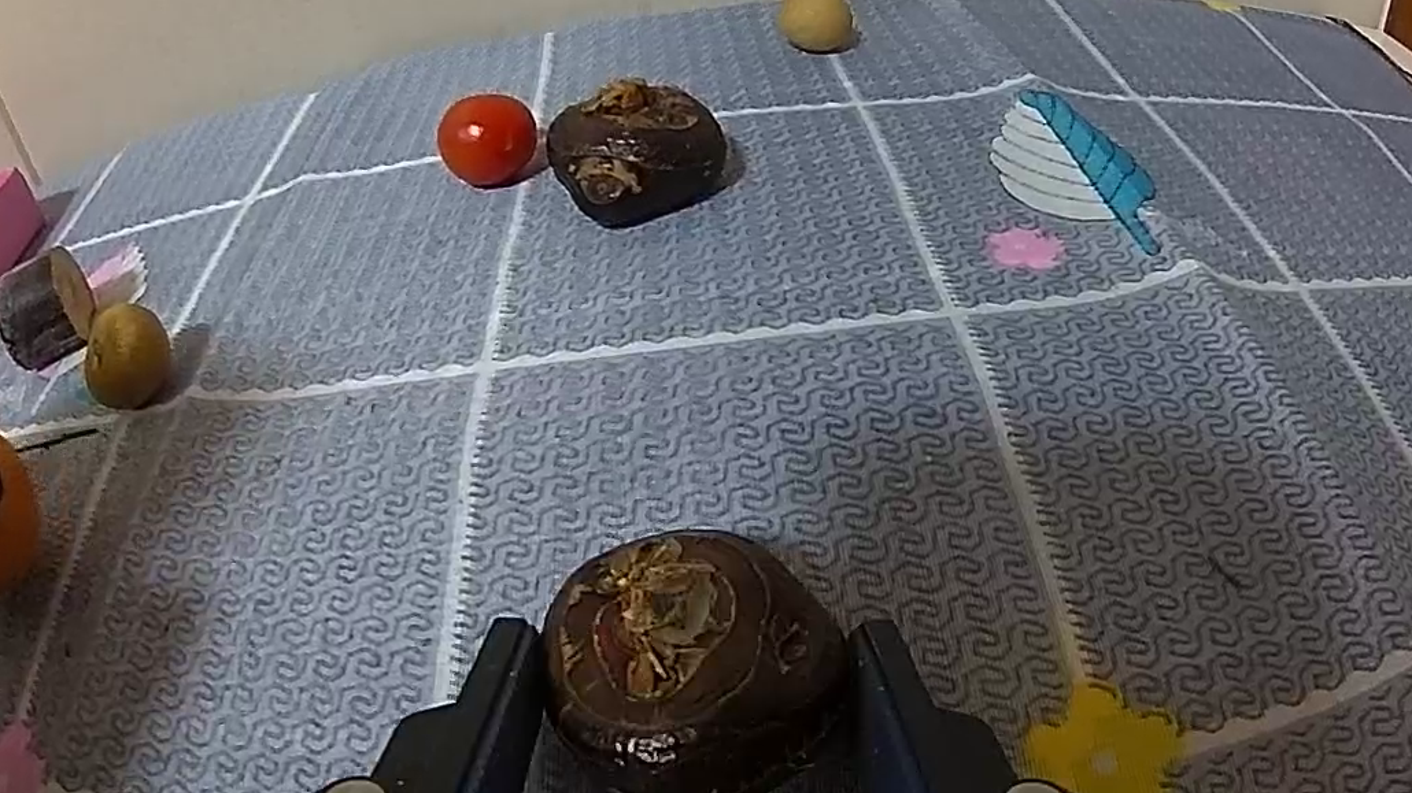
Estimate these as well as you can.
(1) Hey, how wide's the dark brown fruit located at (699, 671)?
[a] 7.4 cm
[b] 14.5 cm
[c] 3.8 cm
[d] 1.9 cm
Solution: [c] 3.8 cm
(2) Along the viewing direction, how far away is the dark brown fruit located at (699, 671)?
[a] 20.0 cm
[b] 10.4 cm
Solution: [b] 10.4 cm
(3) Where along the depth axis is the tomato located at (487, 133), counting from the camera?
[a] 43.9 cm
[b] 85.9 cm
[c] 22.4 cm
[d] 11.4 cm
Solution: [c] 22.4 cm
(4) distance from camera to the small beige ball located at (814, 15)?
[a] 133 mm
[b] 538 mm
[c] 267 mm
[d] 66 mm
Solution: [c] 267 mm
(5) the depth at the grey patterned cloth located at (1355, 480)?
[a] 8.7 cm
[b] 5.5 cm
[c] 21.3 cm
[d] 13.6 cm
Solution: [d] 13.6 cm
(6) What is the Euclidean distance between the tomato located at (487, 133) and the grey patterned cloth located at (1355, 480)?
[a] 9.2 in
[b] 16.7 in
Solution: [a] 9.2 in
